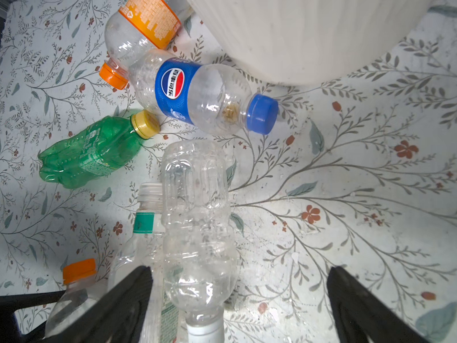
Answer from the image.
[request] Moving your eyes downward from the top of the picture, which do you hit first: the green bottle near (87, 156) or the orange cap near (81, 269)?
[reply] The green bottle.
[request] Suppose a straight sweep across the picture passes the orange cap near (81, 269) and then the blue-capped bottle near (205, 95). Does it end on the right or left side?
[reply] Right.
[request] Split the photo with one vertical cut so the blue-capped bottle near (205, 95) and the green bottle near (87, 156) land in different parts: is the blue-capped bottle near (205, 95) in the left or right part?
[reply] Right.
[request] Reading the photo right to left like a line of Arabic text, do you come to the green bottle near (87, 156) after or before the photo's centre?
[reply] After.
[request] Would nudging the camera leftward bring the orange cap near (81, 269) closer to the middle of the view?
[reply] Yes.
